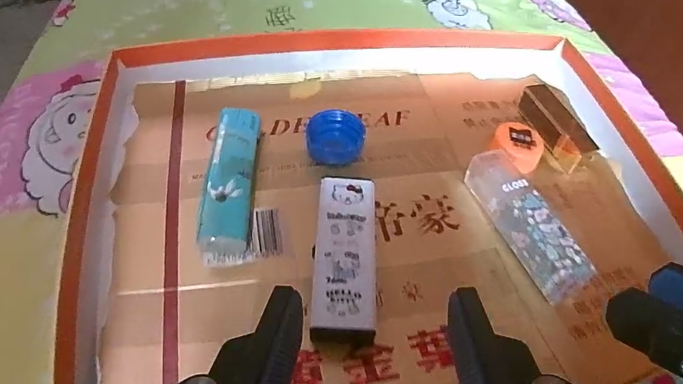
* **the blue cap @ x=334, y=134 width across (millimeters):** 30
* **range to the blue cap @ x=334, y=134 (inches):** 9.1
